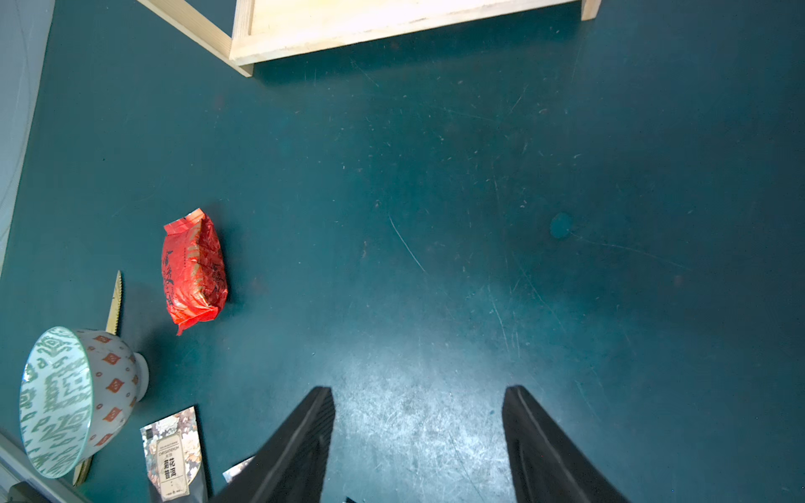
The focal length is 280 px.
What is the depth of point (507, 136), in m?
0.20
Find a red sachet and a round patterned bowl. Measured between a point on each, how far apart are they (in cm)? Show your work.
Red sachet: pixel (194, 276), depth ≈ 24.5 cm
Round patterned bowl: pixel (85, 378), depth ≈ 23.2 cm
Offset across the image ≈ 11.1 cm
Depth offset = 24.5 − 23.2 = 1.3 cm
Total distance = √(offset across the image² + depth offset²) = √(11.1² + 1.3²) = 11.2 cm
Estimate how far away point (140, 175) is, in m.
0.33
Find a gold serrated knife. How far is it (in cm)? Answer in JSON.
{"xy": [118, 301], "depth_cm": 31.8}
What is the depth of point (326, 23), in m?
0.23
